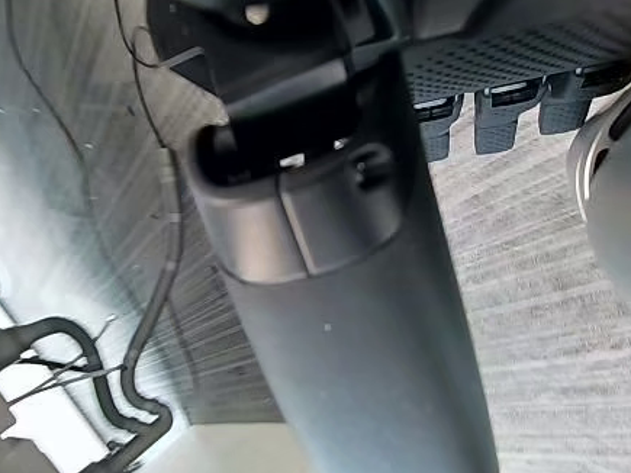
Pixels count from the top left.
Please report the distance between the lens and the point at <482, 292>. The depth is 70.3 centimetres.
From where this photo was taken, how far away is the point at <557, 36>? About 6.8 centimetres.
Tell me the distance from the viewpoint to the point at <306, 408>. Roughly 6.1 centimetres.
